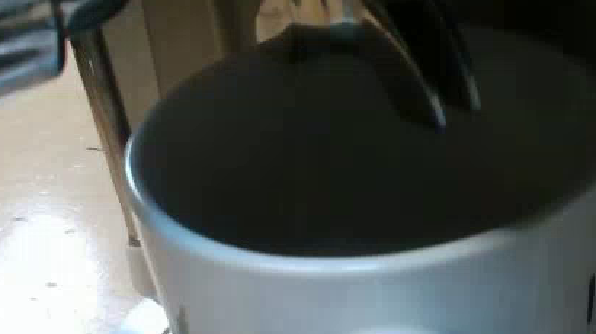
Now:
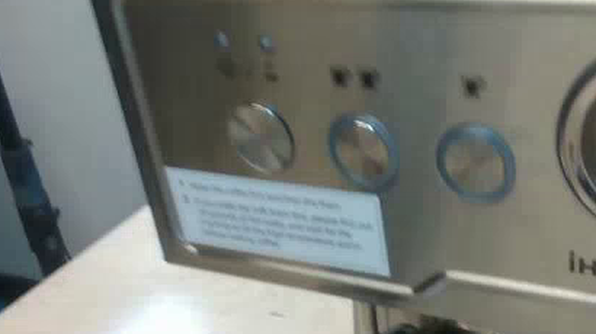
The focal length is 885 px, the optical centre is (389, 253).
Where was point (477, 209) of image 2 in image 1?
out of view
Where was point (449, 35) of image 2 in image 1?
out of view
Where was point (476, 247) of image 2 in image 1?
out of view
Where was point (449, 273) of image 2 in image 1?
out of view
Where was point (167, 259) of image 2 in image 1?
out of view
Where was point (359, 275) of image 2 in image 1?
out of view
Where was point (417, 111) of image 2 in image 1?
out of view
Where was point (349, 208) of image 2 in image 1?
out of view
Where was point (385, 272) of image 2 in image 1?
out of view
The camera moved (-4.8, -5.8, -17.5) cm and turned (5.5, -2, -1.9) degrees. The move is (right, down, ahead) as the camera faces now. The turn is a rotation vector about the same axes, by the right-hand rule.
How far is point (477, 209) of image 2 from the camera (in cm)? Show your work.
Same point in image 1: out of view, so can't triangulate
Estimated depth ≈ 21.7 cm
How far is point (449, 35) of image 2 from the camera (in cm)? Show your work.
Same point in image 1: out of view, so can't triangulate
Estimated depth ≈ 19.6 cm
